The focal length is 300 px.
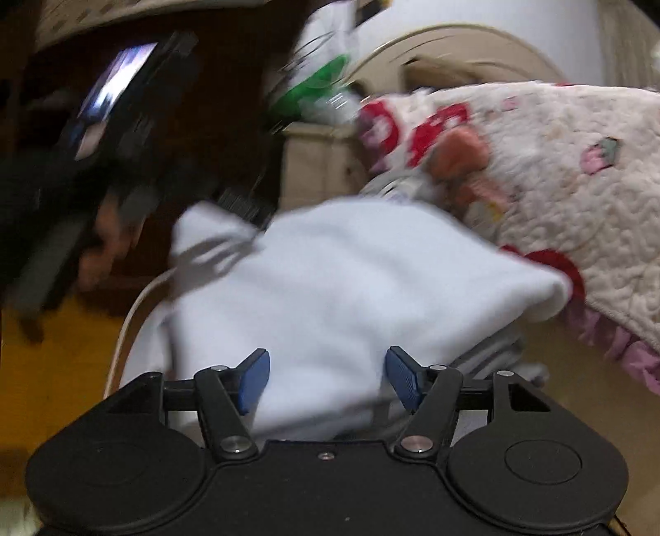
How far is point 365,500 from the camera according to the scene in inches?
1.69

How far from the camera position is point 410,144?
61.7 cm

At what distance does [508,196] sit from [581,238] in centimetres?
15.1

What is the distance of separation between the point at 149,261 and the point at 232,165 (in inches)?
8.63

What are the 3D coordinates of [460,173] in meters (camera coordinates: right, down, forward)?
(0.215, -0.189, 0.459)

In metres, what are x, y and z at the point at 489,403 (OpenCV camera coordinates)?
(0.046, 0.034, 0.077)

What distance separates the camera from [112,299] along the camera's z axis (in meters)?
0.483

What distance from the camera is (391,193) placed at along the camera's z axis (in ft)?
1.735

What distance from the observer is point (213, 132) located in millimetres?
405

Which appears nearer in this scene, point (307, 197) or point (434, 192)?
point (434, 192)

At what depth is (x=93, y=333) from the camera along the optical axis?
0.447 metres

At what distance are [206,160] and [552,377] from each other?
2.032 feet

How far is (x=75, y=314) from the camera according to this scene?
484mm

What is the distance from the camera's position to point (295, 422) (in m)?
0.120

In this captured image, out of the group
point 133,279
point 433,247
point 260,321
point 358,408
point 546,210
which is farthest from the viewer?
point 133,279

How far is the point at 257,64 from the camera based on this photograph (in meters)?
0.369

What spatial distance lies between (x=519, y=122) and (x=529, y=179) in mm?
130

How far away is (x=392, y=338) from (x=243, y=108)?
1.379 feet

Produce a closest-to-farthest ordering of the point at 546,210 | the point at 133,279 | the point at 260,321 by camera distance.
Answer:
the point at 260,321 < the point at 546,210 < the point at 133,279

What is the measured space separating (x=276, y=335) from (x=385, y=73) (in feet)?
3.237

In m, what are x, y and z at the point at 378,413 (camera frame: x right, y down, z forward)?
(0.022, 0.058, 0.133)

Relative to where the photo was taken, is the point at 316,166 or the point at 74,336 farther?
the point at 316,166

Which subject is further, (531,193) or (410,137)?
(410,137)
